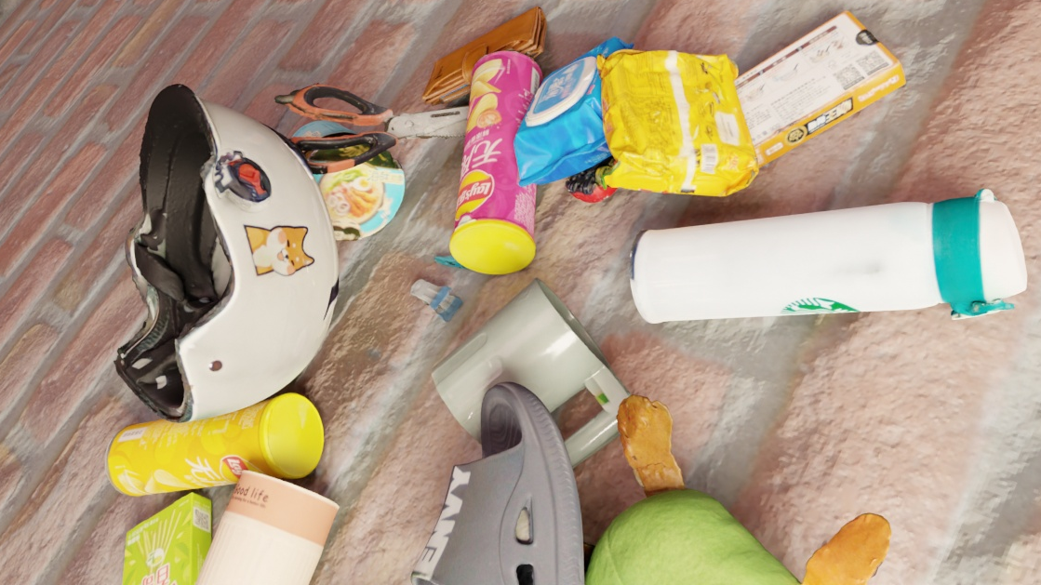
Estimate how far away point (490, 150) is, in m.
0.730
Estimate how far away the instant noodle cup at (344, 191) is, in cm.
88.0
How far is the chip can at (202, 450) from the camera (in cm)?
76.6
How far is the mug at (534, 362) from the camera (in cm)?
60.9
